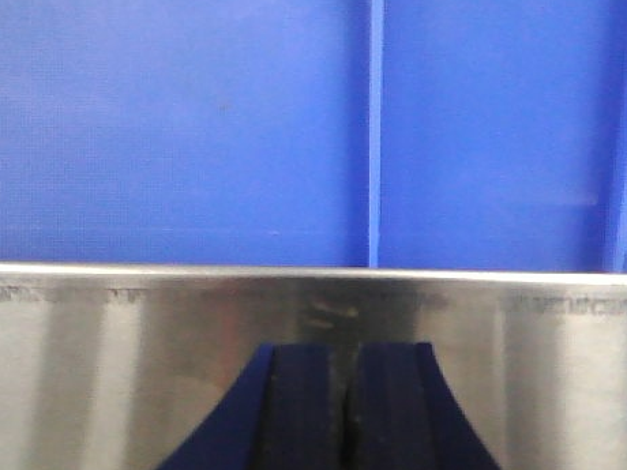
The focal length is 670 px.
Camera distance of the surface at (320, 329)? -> 19.4 cm
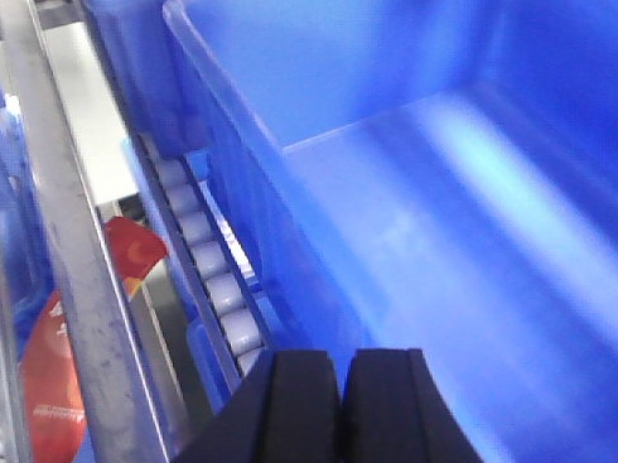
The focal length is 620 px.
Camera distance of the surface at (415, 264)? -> 46.3 cm
